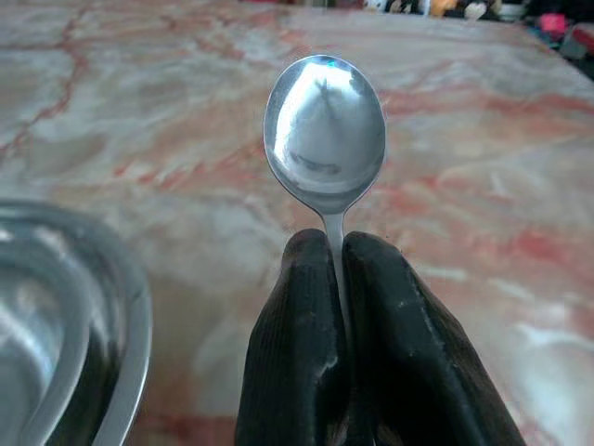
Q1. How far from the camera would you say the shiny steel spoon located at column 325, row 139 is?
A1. Roughly 0.127 meters

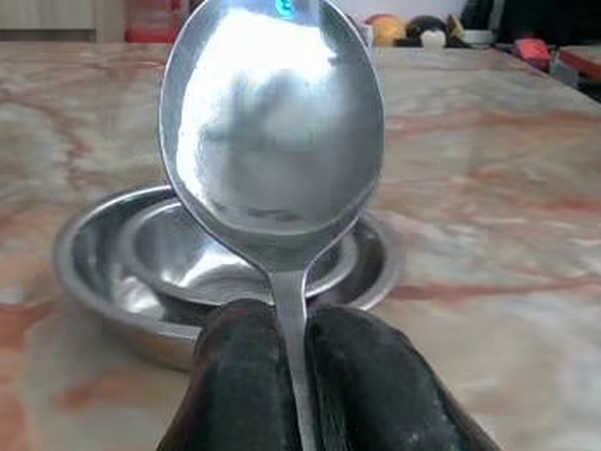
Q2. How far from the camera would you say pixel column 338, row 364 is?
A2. Roughly 0.079 meters

